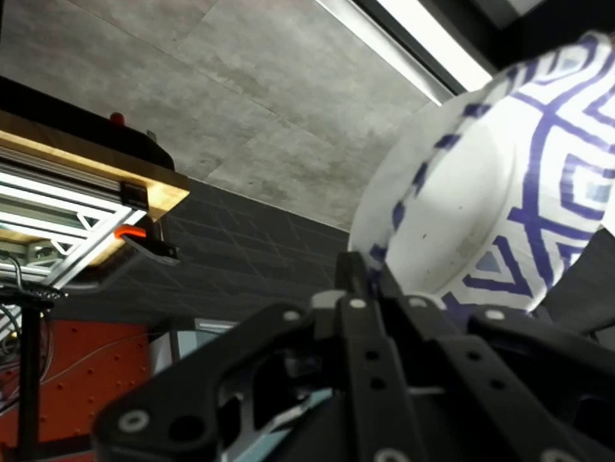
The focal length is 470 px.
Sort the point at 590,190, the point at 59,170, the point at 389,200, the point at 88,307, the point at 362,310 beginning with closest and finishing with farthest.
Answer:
the point at 362,310 < the point at 389,200 < the point at 590,190 < the point at 59,170 < the point at 88,307

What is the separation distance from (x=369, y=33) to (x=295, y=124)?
4.575ft

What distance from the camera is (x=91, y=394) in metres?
3.176

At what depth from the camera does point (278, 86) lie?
1.556m

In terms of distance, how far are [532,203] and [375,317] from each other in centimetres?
12.9

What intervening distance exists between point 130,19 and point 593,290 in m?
3.764

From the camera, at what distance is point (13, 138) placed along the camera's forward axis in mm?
500

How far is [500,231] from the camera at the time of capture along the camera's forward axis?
220 mm

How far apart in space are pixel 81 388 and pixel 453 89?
3382 mm

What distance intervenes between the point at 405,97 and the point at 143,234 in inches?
53.59

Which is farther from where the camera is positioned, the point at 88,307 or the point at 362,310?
the point at 88,307

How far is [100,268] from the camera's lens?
30.28 inches

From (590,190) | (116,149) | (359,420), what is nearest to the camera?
(359,420)

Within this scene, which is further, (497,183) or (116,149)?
(116,149)

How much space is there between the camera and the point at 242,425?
0.104 m

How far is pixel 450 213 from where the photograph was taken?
20.7 centimetres

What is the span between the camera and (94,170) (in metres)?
0.573

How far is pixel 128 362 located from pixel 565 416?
3.806m

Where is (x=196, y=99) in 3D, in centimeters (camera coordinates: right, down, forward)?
(-36.5, -43.0, 152.0)

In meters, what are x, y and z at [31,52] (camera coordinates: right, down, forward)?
(-0.752, -0.486, 1.231)

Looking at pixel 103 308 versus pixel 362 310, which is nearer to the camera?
pixel 362 310

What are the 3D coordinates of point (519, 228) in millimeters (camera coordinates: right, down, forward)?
(95, -1, 219)

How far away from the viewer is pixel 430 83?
18.63 inches
